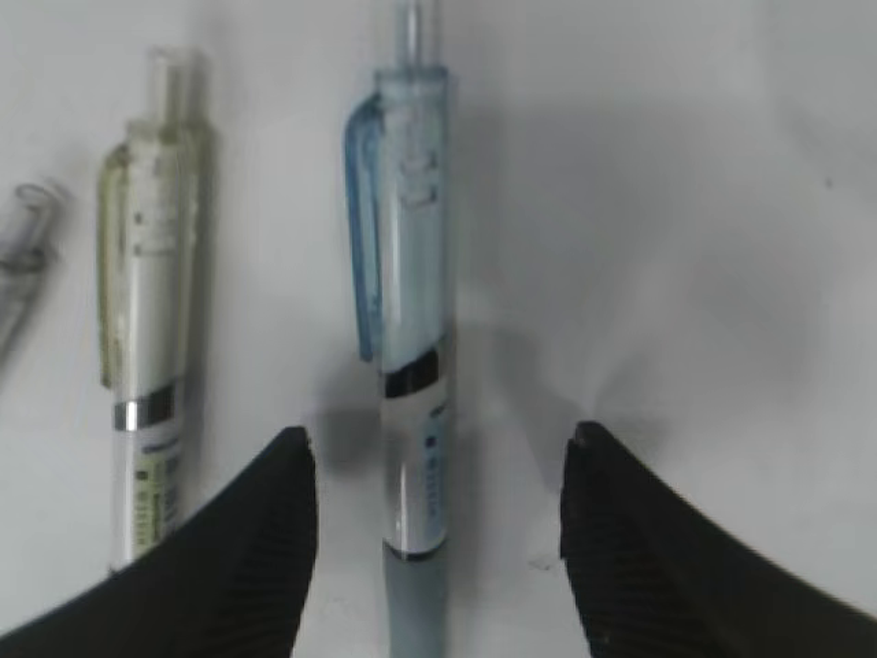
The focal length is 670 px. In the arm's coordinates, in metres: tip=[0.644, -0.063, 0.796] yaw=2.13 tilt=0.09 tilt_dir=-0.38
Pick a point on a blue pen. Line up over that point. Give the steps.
Blue pen: pixel (398, 130)
Going straight down, the gripper lands at: (434, 444)
Offset right in the image ≈ -0.006 m
Offset up in the image ≈ 0.054 m
Image right, in the arm's axes = (cos(yaw), sin(yaw)) = (cos(2.13), sin(2.13)) = (-0.531, 0.848)
Image up, in the arm's axes = (-sin(yaw), cos(yaw)) = (-0.848, -0.531)
Move = offset right × image right + offset up × image up = -0.006 × (-0.531, 0.848) + 0.054 × (-0.848, -0.531) = (-0.043, -0.034) m
Target = tip + move = (0.644, -0.063) + (-0.043, -0.034) = (0.601, -0.097) m
Length of the move = √((-0.043)² + (-0.034)²) = 0.055 m
Lined up before moving (within 0.02 m)? 0.055 ≥ 0.02, so no
